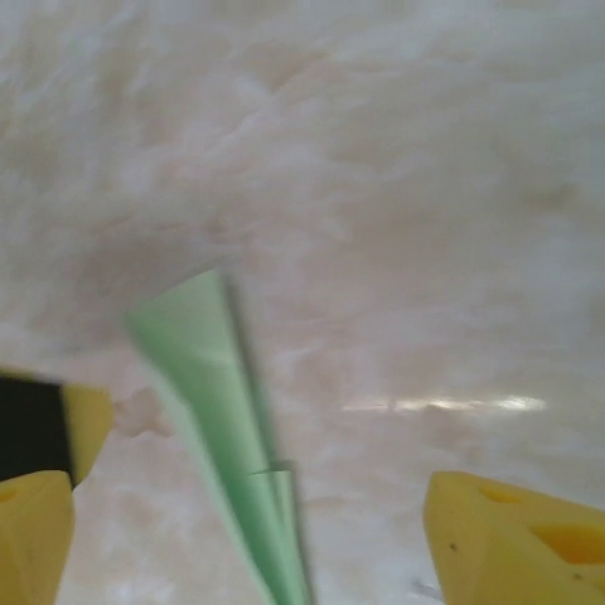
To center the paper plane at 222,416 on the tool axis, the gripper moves 12 mm to the left and 78 mm down.
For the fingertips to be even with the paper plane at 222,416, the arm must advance 123 mm.
